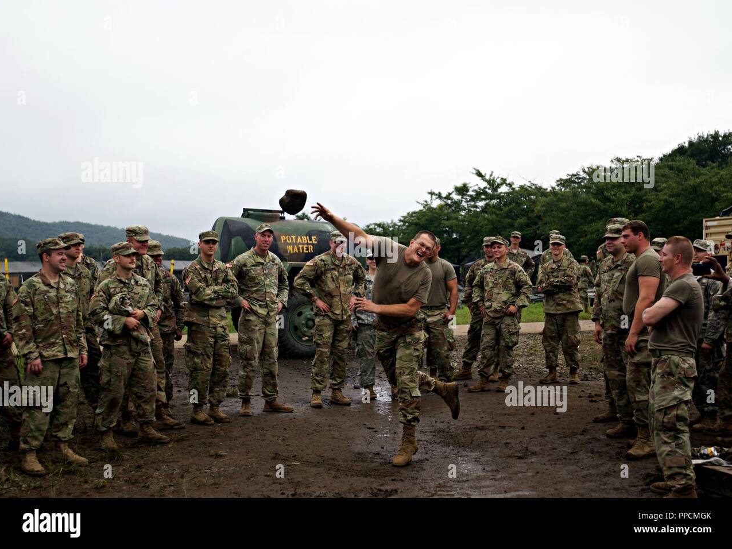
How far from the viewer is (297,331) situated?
11.7 metres

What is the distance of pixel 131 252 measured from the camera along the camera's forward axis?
6.44 m

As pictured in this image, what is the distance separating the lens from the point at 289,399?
8814mm

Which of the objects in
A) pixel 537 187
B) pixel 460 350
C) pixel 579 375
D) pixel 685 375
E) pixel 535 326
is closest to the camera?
pixel 685 375

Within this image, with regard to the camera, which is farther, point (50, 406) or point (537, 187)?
point (537, 187)

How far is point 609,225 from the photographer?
22.3 ft

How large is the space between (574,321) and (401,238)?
26.8m

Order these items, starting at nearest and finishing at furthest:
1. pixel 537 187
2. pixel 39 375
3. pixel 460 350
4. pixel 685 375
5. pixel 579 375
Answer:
pixel 685 375 < pixel 39 375 < pixel 579 375 < pixel 460 350 < pixel 537 187

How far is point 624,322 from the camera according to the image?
6.31m

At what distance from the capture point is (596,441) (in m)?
6.37

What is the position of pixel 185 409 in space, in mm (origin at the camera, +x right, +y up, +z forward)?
(-2211, -1659, 8175)

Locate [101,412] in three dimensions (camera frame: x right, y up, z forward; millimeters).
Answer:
(-2454, -1283, 6195)

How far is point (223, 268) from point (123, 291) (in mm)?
1405

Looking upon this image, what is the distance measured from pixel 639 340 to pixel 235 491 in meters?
3.65

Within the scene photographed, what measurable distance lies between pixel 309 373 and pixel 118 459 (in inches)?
202

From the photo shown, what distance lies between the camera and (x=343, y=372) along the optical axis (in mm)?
8688

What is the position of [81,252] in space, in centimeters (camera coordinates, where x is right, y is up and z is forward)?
(-293, 23, 687)

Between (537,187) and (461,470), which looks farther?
(537,187)

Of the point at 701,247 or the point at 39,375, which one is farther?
the point at 701,247

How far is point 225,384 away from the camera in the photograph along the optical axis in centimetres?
749

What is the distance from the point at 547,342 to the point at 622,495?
4890 millimetres

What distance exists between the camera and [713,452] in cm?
504
